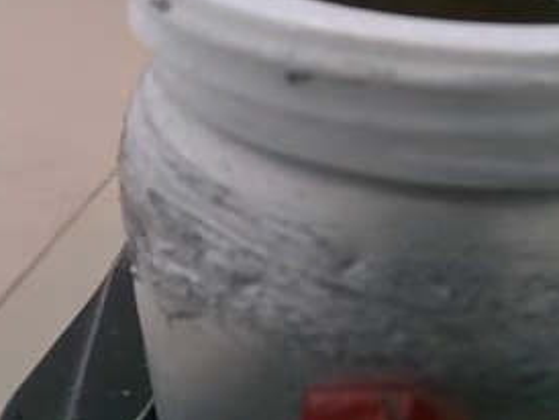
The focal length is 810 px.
Is point x=221, y=414 less than 9 cm out from the lens? Answer: yes
Please tell me the depth of point x=258, y=378 as seen from the camera. Answer in a sentence. Answer: Measured from the camera, point x=258, y=378 is 5.6 cm away.
What's the z-distance of point x=141, y=266 from the camera? Answer in a sentence. Answer: From where the picture was taken, point x=141, y=266 is about 5.9 cm away.
Find the depth of point x=327, y=168. Answer in a sentence. Answer: In camera coordinates, point x=327, y=168 has a depth of 5.3 cm.
